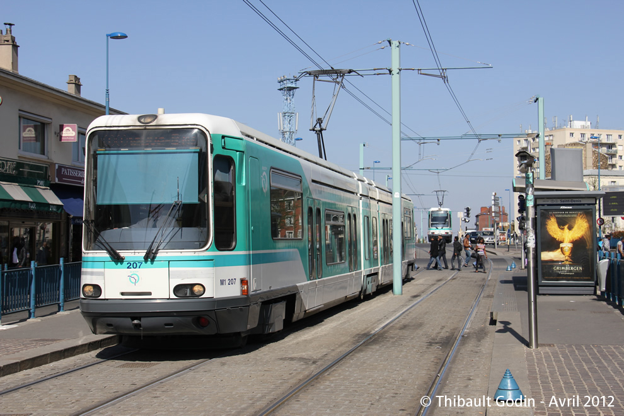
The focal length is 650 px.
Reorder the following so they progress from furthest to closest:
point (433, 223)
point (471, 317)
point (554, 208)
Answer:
point (433, 223) → point (554, 208) → point (471, 317)

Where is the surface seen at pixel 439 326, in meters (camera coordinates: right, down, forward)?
(2.38, 2.23, 12.23)

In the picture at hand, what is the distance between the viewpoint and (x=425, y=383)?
288 inches

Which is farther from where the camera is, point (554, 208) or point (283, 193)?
point (554, 208)

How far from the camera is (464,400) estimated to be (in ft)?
21.4

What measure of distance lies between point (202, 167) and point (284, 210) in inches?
98.8

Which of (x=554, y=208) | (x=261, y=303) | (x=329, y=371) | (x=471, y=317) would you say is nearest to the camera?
(x=329, y=371)

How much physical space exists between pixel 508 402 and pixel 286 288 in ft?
16.4

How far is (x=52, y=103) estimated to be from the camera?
63.6 feet

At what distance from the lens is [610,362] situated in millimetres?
8047

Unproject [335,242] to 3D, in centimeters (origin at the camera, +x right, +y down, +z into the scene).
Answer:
(48, 73, 1366)

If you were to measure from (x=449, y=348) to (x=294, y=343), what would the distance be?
240 cm

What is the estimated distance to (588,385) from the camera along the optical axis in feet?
22.4

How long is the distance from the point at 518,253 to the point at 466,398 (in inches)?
2020

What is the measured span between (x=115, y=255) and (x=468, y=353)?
16.7 feet

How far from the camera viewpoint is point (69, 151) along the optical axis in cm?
2014

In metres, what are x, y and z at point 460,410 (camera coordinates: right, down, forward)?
(1.41, 1.92, 6.20)

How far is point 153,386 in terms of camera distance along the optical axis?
7.14 metres

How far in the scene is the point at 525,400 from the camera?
6.07m

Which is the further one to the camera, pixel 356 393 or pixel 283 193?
pixel 283 193

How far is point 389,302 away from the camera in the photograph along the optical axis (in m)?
16.9

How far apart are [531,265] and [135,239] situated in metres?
5.36

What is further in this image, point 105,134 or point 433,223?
point 433,223
